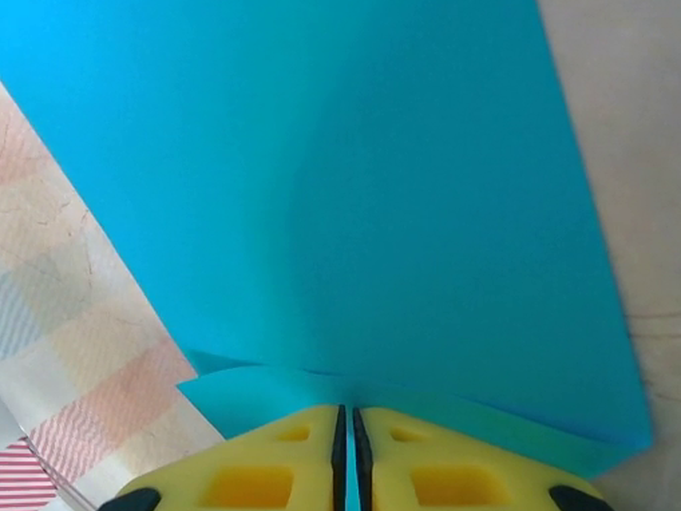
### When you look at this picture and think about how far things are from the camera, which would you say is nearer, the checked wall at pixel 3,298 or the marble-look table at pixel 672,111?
marble-look table

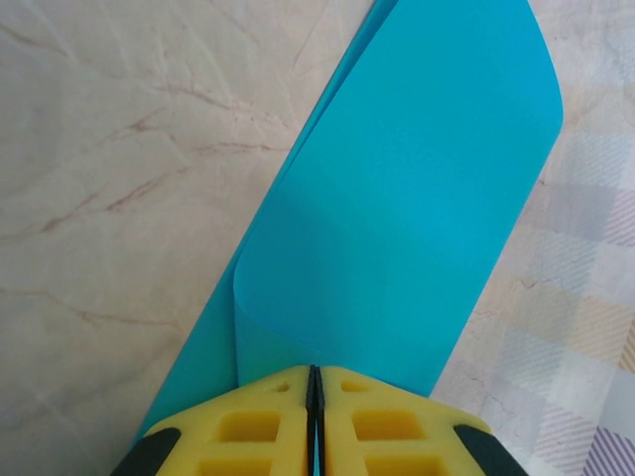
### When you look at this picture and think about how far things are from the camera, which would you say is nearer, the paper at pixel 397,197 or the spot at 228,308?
spot at 228,308

